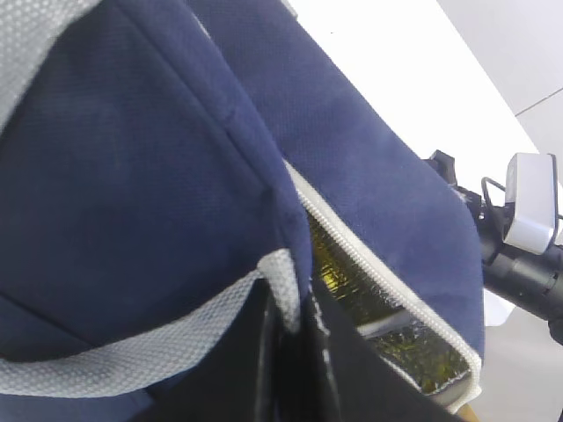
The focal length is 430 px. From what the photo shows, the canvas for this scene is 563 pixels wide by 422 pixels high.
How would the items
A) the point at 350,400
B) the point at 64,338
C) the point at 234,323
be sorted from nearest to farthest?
the point at 350,400 → the point at 234,323 → the point at 64,338

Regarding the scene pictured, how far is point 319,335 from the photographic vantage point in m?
0.087

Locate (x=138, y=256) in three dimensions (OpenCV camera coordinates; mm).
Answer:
(-41, 16, 122)

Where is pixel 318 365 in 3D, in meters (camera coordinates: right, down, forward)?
(0.006, 0.030, 0.078)

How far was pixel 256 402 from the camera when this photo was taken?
65 millimetres

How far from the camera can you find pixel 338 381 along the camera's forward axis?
71 millimetres

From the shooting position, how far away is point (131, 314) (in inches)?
4.99

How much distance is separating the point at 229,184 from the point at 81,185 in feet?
0.127

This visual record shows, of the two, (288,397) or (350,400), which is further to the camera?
(288,397)

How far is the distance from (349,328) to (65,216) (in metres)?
0.081

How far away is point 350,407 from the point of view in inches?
2.49

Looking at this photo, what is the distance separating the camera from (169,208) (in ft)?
0.388

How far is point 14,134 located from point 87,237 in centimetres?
3.2

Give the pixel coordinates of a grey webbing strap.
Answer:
(131, 352)

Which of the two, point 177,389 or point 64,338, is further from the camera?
point 64,338

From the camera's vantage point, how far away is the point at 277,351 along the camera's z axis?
0.100 m

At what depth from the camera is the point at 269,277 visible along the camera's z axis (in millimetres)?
104
